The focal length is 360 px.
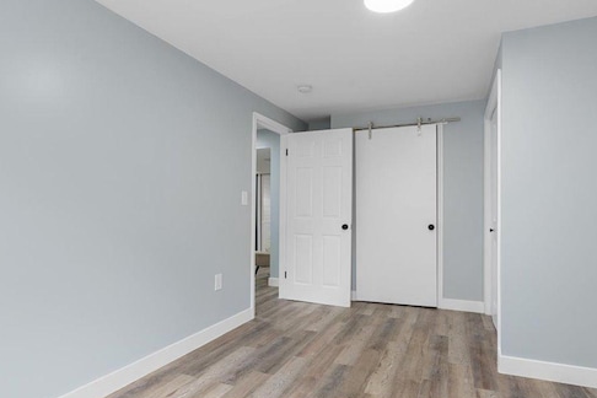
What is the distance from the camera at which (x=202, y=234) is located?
295cm

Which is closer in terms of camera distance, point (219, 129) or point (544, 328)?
point (544, 328)

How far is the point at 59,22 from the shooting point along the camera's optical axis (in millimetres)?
1923

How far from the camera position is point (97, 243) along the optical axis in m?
2.10

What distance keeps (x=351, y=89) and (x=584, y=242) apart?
232 centimetres

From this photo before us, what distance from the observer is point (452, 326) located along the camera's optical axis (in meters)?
3.43

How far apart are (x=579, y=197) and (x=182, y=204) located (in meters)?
2.68

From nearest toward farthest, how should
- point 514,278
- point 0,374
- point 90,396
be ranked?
point 0,374, point 90,396, point 514,278

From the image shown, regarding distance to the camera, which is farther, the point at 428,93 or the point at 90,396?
the point at 428,93

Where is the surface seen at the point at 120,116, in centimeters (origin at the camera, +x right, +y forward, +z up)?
(-109, 226, 51)

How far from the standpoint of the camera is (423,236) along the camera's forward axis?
4.11 m

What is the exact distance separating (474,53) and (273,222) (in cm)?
332

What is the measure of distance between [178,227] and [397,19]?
2.07 m

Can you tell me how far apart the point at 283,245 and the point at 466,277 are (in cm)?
214

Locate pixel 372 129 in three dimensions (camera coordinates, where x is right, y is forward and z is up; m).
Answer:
(0.91, 4.39, 0.84)

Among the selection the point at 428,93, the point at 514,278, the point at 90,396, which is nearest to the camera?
the point at 90,396

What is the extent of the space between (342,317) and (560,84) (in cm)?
272

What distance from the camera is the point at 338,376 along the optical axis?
2380mm

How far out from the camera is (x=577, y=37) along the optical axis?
2.27m

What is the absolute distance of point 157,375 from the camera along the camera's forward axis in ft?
7.86

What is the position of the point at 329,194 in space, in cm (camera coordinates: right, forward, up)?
(38, 428, 5)

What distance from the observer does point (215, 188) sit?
312 centimetres

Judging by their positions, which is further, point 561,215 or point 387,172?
point 387,172
